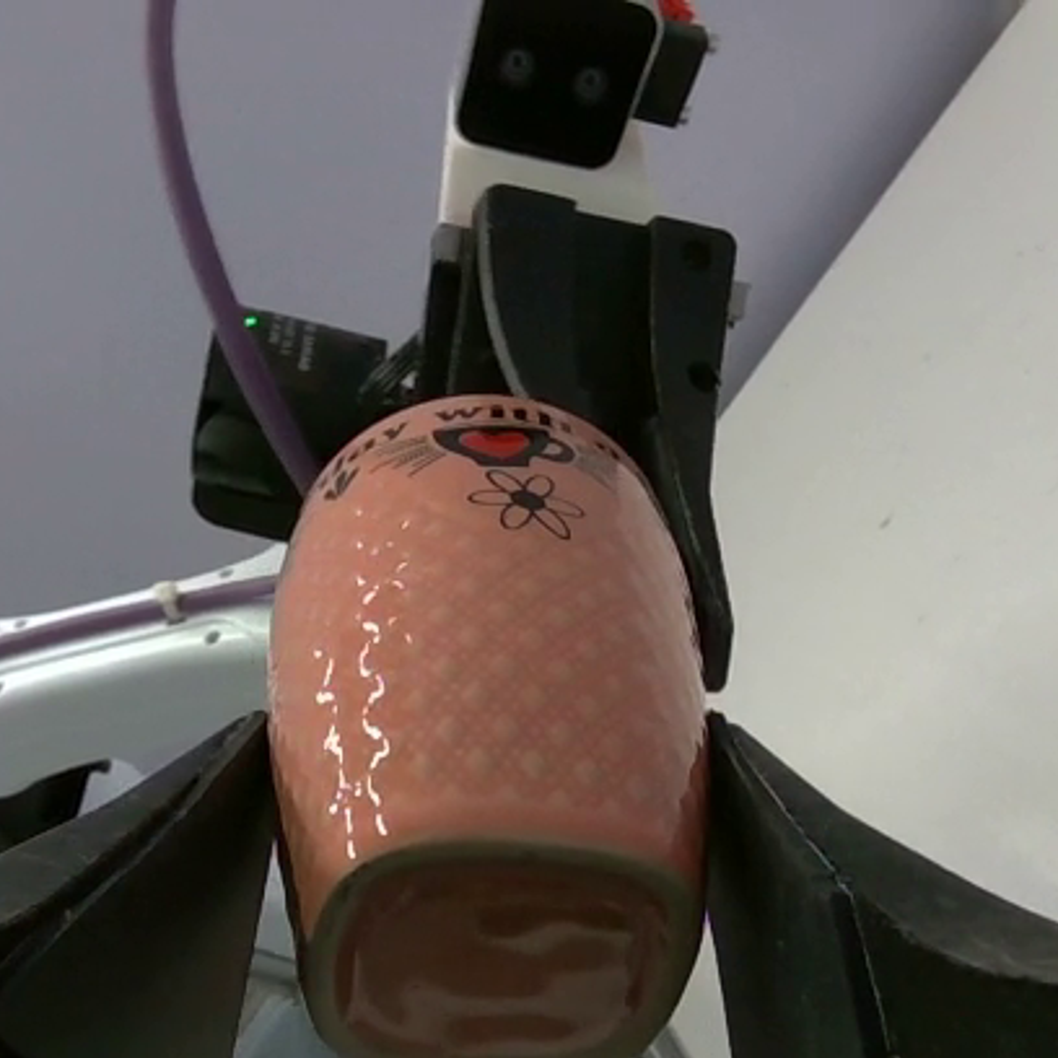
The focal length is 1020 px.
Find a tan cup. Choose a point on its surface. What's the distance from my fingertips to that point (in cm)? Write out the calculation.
Where the fingertips would meet: at (487, 743), depth ~ 14.9 cm
Tan cup: at (488, 685), depth ~ 12.2 cm
Ahead = object depth - fingertip depth = 12.2 - 14.9 = -2.7 cm
Right of the fingertips ~ 0.1 cm
Down from the fingertips ~ -1.0 cm
Straight-line distance = sqrt(ahead**2 + right**2 + down**2) = sqrt((-2.7)**2 + 0.1**2 + (-1.0)**2) = 2.9 cm
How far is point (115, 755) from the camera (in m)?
0.416
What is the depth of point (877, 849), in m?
0.096
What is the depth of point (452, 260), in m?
0.241
